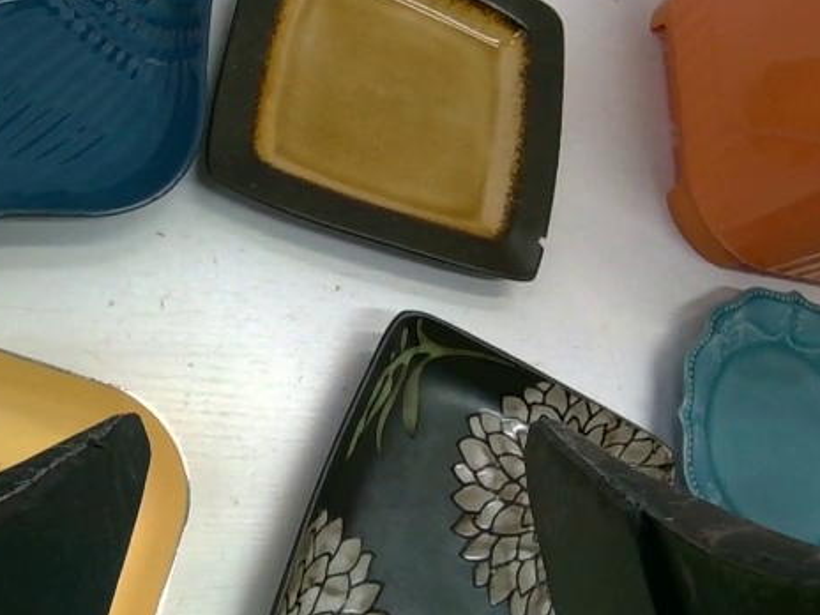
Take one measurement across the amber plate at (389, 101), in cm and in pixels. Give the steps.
True span ≈ 19.8 cm
Opposite edges: (230, 36), (560, 137)
Span in pixels = √((560 − 230)² + (137 − 36)²) = 345 px
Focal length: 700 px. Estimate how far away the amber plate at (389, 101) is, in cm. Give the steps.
Depth = focal length × true span ÷ span in pixels = 700 × 19.8 ÷ 345 = 40.2 cm
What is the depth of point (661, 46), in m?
0.50
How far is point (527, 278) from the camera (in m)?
0.39
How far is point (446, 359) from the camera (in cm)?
36.2
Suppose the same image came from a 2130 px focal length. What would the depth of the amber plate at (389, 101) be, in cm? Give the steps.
Depth = focal length × true span ÷ span in pixels = 2130 × 19.8 ÷ 345 = 122.2 cm
